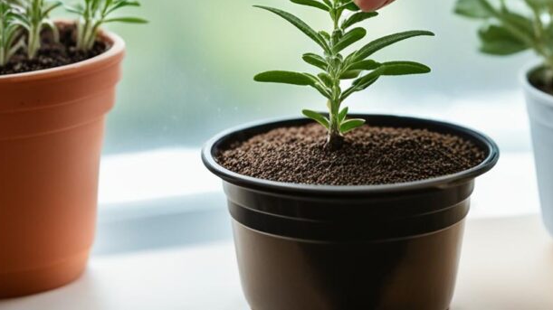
From one end to the other, the pot rim seen at (349, 189) is roughly 10.7 cm.
The direct distance between the pot rim seen at (349, 189) and the rosemary seedling seen at (341, 29) works out to 6.6 cm.
